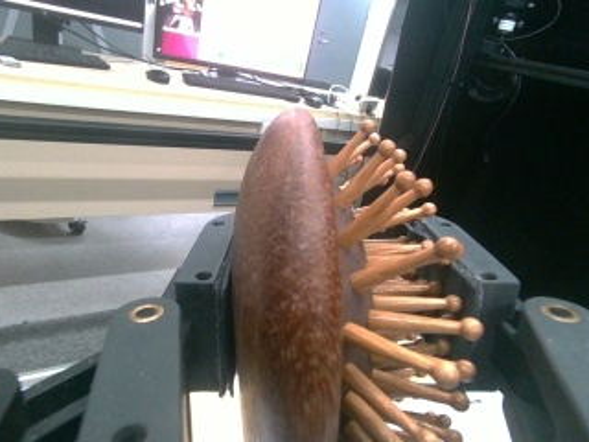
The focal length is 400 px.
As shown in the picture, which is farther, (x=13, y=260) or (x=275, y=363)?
(x=13, y=260)

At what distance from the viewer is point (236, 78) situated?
1.564 m

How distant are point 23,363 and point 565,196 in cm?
161.0

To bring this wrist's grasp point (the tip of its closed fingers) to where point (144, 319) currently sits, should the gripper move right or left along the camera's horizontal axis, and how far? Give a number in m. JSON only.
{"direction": "left", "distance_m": 0.036}

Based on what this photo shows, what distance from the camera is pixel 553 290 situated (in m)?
1.201

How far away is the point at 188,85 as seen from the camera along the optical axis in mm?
1334

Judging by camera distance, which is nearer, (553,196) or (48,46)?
(553,196)

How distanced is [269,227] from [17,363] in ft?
4.379

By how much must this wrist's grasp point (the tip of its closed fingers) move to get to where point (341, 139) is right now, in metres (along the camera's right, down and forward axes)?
(0.137, -0.261, 1.131)

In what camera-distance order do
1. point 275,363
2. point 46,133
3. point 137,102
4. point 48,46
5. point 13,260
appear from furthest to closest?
1. point 13,260
2. point 48,46
3. point 137,102
4. point 46,133
5. point 275,363

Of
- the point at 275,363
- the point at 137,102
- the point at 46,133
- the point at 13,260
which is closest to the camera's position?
the point at 275,363

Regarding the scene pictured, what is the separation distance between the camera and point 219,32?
1.464 meters

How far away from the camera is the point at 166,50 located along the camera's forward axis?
1418 millimetres

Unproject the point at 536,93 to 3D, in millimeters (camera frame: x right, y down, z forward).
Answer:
(721, -381, 1192)

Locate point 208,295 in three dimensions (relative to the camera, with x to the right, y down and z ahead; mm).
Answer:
(-17, 15, 80)

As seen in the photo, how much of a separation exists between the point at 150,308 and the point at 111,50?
167.9cm

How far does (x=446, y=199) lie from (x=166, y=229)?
1249 mm

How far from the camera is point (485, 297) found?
0.081 meters

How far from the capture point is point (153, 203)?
1.340m

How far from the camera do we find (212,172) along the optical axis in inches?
54.43

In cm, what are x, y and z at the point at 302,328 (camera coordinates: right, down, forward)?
(0.1, 1.8, 6.5)

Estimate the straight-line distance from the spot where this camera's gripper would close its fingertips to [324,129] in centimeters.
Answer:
143.8

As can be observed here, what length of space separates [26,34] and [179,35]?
0.535m

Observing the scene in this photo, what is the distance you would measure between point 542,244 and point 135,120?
1.270 meters

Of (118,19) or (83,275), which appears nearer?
(118,19)

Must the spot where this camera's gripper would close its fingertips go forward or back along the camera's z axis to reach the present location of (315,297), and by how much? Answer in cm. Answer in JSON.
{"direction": "back", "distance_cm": 4.6}

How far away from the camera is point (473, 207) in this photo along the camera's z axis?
142.8 centimetres
